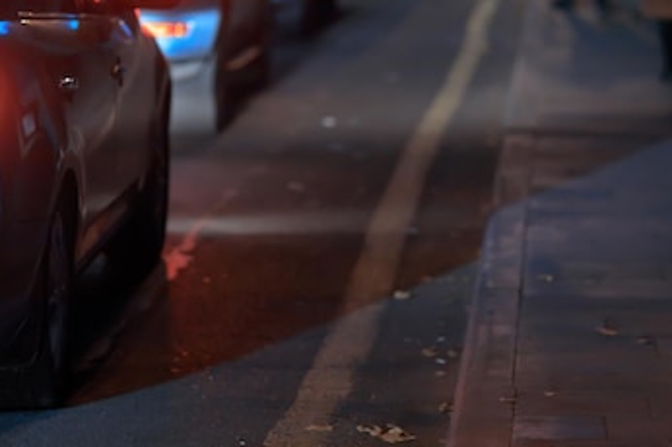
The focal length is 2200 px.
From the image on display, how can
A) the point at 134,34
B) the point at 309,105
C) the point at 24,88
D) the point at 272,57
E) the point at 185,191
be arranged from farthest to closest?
1. the point at 272,57
2. the point at 309,105
3. the point at 185,191
4. the point at 134,34
5. the point at 24,88

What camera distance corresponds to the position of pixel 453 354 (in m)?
7.97

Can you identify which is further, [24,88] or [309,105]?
[309,105]

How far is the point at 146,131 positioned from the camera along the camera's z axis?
8.63 meters

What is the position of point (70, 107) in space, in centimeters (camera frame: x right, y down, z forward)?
(-86, -37, 711)

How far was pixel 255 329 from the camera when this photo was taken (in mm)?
8334

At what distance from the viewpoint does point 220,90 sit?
44.3 feet

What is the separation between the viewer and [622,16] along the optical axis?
21.7 m

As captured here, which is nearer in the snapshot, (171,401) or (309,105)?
(171,401)

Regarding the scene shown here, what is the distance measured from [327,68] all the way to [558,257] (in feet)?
27.2

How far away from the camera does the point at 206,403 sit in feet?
23.6

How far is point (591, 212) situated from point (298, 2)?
947 cm

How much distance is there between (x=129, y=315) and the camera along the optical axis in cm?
851

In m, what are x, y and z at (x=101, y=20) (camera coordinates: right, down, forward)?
(-0.85, -0.74, 7.99)

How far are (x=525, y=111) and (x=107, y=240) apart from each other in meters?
6.50

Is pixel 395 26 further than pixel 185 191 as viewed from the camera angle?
Yes

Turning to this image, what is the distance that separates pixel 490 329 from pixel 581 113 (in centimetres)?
634

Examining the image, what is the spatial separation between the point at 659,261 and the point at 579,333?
1.44 meters

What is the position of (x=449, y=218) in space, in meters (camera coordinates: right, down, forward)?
(0.56, -0.02, 10.81)

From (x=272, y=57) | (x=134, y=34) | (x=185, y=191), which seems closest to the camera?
(x=134, y=34)

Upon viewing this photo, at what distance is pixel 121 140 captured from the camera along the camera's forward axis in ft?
26.4

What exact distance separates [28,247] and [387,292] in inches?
109

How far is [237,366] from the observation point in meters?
7.73
